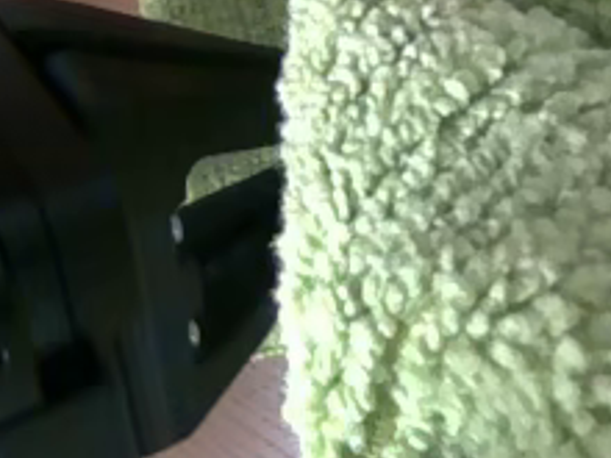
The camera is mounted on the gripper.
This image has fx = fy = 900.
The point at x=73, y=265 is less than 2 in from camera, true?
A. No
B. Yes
A. No
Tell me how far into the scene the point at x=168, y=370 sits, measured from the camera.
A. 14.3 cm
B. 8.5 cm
A. 14.3 cm
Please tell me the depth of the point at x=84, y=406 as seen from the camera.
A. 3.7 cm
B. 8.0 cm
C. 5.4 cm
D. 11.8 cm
D. 11.8 cm
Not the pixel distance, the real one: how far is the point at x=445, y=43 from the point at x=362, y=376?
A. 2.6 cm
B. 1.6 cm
A. 2.6 cm
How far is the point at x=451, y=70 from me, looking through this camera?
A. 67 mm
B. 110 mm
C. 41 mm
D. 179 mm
A. 67 mm
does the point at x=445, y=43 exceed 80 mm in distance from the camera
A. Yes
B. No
B. No
